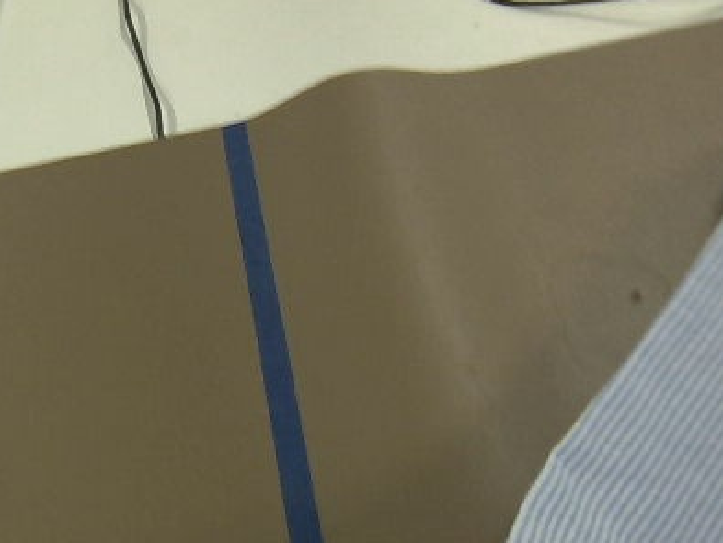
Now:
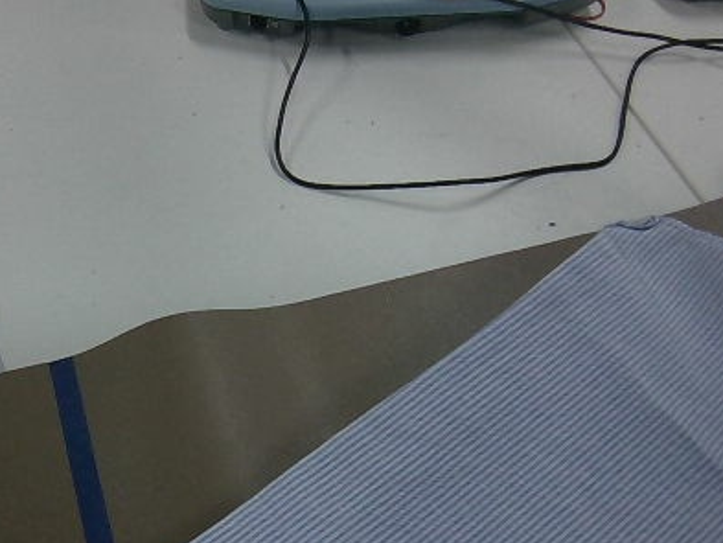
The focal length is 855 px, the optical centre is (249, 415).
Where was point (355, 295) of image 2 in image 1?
[554, 62]
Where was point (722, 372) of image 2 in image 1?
out of view
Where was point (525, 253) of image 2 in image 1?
out of view
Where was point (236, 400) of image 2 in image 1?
[412, 162]
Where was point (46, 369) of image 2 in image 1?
[219, 133]
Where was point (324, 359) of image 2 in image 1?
[513, 125]
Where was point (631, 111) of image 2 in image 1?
out of view
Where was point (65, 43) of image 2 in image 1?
out of view
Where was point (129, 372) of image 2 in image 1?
[301, 135]
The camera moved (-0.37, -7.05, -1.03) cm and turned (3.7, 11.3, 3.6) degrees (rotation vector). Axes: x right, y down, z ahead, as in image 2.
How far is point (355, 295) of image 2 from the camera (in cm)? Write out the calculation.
Same point in image 1: (554, 62)
Lens distortion: small
Without the rotation = (554, 62) rotated by (-3.7, -11.3, -3.6) degrees = (350, 127)
Shift in y = 127 - 295 = -168 px
Pixels from centre = 127 - 415 = -288 px
Depth = (focal length × move down - pixels from centre × move ahead) / shift = (855 × (-7.05) - (-288) × (-1.03)) / (-168) = (-6027.75 - 296.64) / (-168) = -6324.39 / (-168) = 37.6 cm
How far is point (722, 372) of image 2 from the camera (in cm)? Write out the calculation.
Same point in image 1: out of view, so can't triangulate
Depth by eye ≈ 35.4 cm
